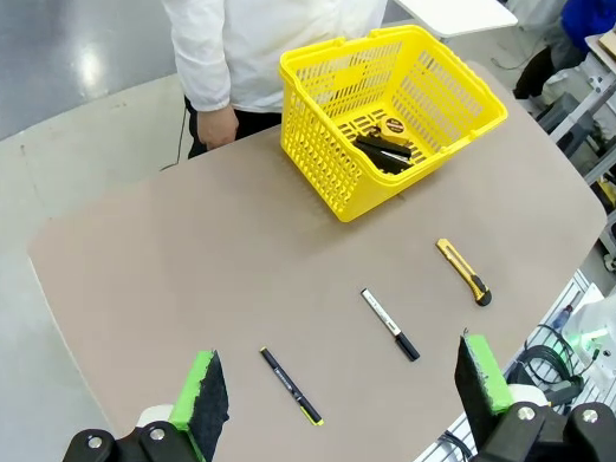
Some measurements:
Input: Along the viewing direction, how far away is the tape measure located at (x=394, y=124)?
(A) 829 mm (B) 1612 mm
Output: (A) 829 mm
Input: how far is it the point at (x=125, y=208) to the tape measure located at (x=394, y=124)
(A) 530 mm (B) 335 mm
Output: (A) 530 mm
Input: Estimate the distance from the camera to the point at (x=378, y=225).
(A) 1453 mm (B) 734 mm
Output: (B) 734 mm
